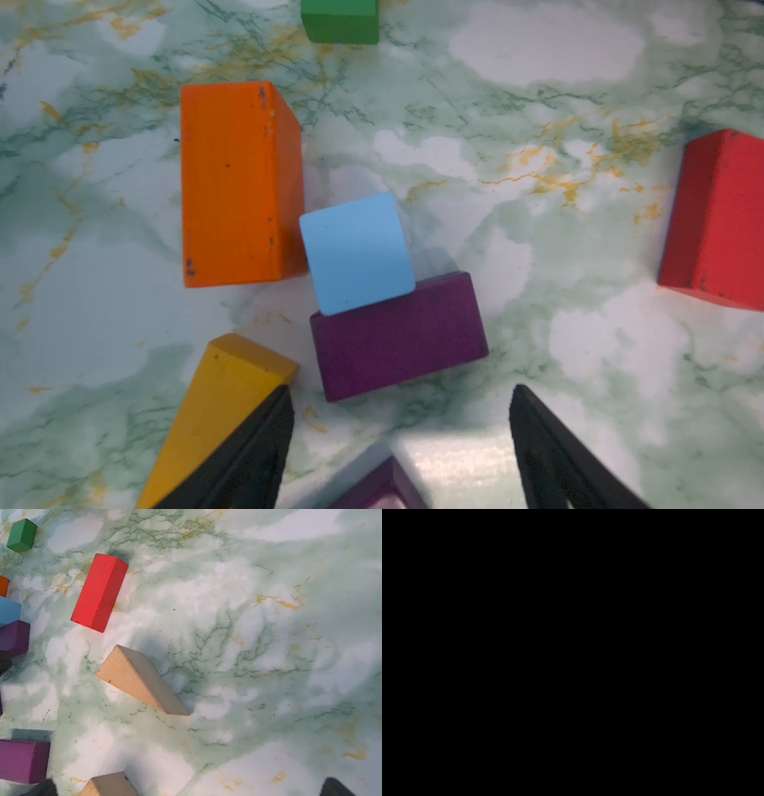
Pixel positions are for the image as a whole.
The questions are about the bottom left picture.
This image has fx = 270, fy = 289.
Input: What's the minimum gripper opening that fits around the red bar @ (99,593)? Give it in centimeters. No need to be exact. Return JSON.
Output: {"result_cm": 3}
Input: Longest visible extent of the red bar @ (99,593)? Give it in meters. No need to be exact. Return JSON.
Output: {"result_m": 0.06}
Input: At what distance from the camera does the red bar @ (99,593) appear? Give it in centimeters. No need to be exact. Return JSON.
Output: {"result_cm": 22}
